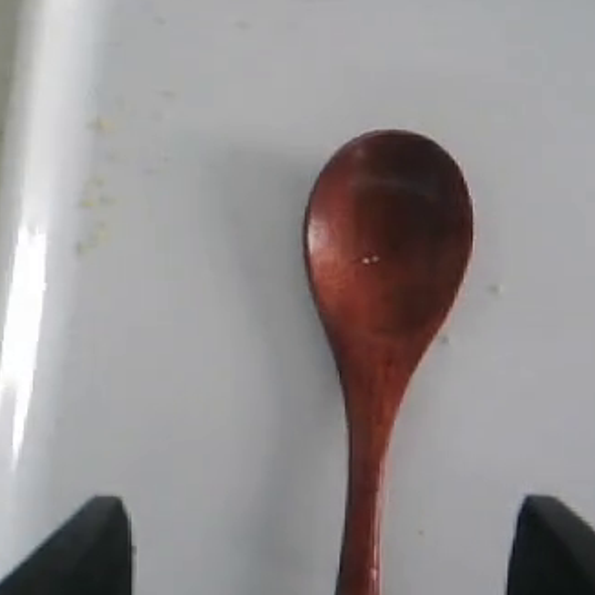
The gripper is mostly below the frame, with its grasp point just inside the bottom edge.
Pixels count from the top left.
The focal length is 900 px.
the wooden spoon at <386, 243> camera distance:
22.1 cm
the wooden spoon at <386, 243> side relative to gripper (left/right):
right
the wooden spoon at <386, 243> vertical alignment error from the gripper's centerline, hand camera:
up by 1.5 cm
